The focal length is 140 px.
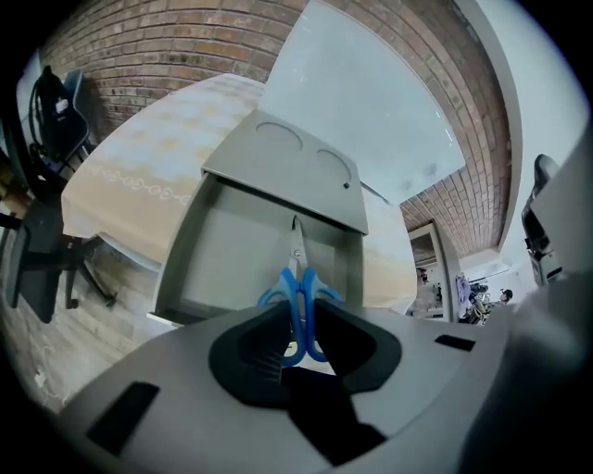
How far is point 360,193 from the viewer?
252mm

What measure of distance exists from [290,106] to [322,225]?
232 mm

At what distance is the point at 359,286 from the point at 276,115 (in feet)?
1.122

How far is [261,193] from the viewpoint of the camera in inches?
7.94

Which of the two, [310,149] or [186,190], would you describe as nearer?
[186,190]

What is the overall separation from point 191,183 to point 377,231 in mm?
389

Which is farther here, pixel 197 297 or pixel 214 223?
pixel 214 223

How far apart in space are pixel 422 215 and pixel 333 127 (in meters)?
1.123

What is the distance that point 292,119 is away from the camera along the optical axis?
23.1 centimetres

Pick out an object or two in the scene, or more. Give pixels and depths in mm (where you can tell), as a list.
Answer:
- table (139, 156)
- lid (287, 176): 181 mm
- open grey box (184, 255): 126 mm

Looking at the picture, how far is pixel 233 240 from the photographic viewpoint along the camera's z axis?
16.2cm

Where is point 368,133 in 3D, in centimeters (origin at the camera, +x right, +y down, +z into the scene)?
(14.5, -20.8, 23.2)

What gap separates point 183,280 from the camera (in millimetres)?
122

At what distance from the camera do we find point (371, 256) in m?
0.280

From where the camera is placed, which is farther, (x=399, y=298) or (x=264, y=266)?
(x=399, y=298)

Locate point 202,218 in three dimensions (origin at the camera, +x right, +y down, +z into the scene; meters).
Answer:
(-0.114, -0.020, 0.150)

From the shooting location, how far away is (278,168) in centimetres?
17.8

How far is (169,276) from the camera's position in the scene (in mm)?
103
